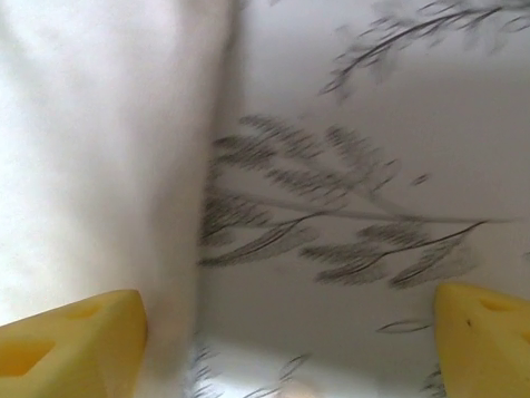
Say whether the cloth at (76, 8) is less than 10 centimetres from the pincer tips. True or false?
true
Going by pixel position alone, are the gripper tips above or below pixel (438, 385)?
above
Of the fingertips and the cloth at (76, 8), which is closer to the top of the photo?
the cloth at (76, 8)
